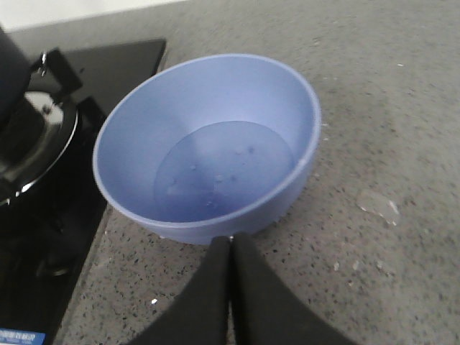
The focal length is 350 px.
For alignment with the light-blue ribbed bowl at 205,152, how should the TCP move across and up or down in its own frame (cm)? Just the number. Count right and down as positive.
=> -2.1, 2.2
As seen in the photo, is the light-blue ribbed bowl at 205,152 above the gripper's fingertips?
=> yes
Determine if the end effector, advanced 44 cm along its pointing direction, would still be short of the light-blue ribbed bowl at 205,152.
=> no
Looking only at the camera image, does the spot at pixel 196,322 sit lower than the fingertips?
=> yes
